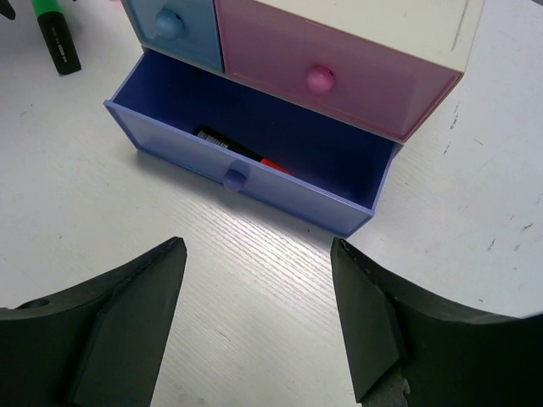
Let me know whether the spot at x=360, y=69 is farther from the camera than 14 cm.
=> yes
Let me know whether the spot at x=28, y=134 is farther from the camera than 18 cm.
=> yes
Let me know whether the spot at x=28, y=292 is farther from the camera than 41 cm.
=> no
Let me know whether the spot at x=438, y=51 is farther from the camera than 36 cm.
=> no
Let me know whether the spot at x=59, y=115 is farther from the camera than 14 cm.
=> yes
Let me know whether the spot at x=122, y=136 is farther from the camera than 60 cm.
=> no
